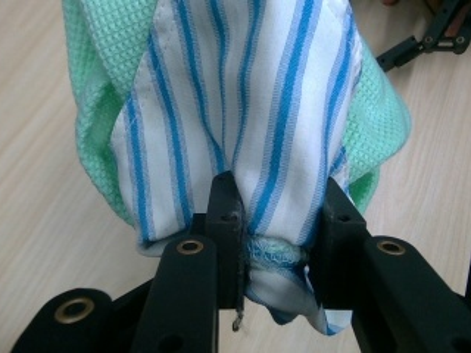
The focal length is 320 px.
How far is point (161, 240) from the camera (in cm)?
10.2
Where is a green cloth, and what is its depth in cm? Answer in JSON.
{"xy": [106, 24], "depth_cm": 9.3}
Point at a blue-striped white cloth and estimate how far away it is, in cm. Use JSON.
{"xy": [237, 106], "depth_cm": 8.3}
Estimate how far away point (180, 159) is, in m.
0.10
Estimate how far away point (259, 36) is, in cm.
7.5
